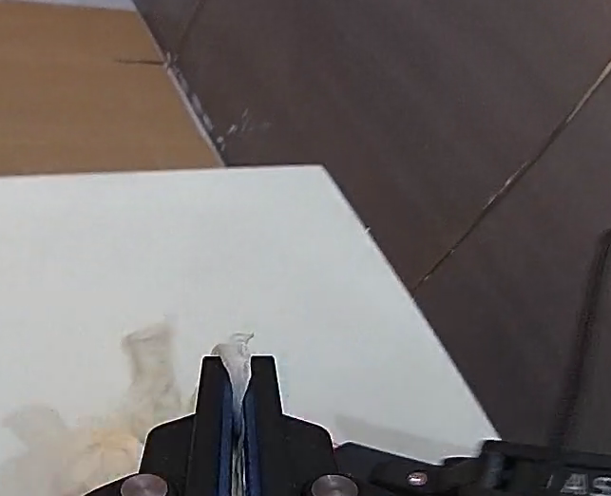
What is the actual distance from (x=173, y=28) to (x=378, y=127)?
62.6 cm

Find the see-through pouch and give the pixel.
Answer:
(242, 353)

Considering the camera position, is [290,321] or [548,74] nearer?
[290,321]

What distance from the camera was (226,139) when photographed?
1.078 meters

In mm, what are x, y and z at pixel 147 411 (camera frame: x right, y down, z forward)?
(-63, 68, 227)

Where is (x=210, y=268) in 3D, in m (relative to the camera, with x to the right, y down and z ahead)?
(-0.048, 0.010, 0.294)

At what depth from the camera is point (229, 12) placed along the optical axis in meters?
1.043

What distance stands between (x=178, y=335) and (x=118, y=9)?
1.256 m

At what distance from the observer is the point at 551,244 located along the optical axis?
633mm

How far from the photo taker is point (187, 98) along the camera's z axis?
45.95 inches

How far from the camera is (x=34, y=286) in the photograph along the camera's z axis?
9.27 inches

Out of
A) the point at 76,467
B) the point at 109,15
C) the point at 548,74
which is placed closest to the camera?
the point at 76,467

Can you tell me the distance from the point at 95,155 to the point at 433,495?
901mm

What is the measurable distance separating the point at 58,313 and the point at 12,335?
2.4 cm

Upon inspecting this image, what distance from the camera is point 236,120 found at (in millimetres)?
1051

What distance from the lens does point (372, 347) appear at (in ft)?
1.029

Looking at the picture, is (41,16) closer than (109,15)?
Yes

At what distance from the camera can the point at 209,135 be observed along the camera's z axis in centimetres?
111.8
